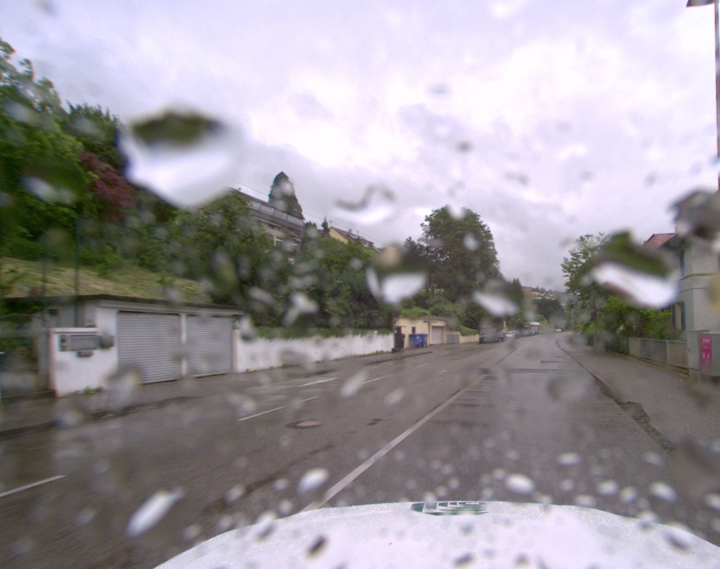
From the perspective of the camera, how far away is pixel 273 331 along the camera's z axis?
825 inches

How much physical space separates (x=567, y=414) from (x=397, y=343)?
2868 cm

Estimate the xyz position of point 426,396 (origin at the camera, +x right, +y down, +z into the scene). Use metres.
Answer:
(1.56, 2.52, 10.30)

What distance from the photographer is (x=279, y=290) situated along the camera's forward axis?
2247 cm

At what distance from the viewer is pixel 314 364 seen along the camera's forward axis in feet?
74.3

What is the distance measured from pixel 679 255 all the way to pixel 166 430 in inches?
1104

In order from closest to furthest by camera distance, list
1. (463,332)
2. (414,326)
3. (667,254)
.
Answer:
(667,254)
(414,326)
(463,332)

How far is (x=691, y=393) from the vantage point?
29.4 feet

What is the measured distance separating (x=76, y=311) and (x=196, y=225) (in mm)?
12547

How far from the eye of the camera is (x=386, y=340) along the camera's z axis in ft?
113

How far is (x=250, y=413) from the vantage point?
19.3 meters

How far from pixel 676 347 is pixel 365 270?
2610 centimetres

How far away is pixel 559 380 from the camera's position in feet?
43.0

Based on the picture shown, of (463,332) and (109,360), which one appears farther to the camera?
(463,332)

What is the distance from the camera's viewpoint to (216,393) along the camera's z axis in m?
13.9

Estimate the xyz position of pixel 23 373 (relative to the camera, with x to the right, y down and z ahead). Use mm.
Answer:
(-7982, 2234, 12895)

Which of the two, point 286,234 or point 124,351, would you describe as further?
point 286,234

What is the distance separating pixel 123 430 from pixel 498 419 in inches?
434

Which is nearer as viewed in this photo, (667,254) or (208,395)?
(208,395)

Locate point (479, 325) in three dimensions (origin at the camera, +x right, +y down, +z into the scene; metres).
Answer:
(18.74, 6.35, 69.67)

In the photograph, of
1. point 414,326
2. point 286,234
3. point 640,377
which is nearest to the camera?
point 640,377

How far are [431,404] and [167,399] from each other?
6.73m

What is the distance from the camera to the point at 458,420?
7435mm
